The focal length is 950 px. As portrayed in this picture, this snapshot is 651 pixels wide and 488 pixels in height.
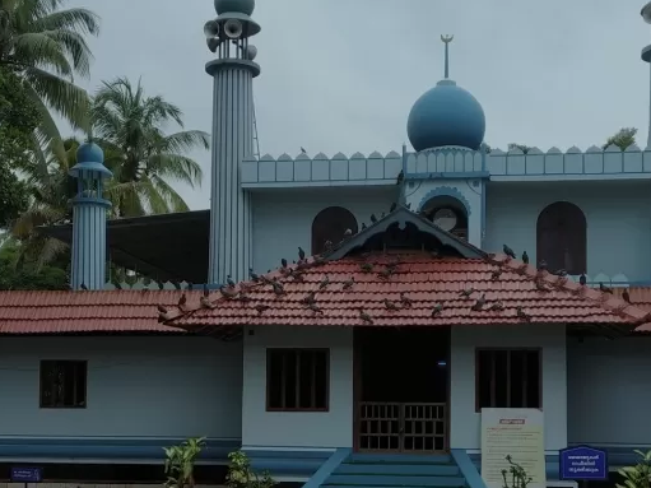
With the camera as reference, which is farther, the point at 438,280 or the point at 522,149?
the point at 522,149

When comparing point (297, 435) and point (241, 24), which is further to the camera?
point (241, 24)

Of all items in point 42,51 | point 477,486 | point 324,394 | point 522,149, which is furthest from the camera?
point 42,51

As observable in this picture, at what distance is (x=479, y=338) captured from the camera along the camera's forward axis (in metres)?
15.6

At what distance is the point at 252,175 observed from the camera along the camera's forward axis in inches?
914

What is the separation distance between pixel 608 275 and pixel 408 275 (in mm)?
7563

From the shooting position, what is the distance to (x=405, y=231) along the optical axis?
16834 mm

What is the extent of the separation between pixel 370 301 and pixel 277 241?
28.3 feet

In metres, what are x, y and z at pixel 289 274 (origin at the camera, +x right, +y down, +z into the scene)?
(-0.62, 0.54, 16.36)

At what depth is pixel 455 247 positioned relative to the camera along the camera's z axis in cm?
1649

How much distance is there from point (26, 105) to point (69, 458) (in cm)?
981

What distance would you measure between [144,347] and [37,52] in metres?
14.6

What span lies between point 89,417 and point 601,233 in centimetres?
1251

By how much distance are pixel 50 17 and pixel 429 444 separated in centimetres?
2143

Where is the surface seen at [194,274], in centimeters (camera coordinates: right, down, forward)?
(-394, 94, 2841)

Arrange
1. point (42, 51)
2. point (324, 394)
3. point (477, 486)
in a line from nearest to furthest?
point (477, 486)
point (324, 394)
point (42, 51)

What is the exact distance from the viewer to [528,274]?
1587 centimetres

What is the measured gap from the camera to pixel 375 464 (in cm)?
1493

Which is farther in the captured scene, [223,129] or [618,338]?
[223,129]

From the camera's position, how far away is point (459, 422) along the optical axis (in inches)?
607

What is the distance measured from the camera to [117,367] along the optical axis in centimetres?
1862

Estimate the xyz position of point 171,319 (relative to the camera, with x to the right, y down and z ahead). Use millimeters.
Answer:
(-2529, 1243, 15457)

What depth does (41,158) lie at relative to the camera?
31578 mm
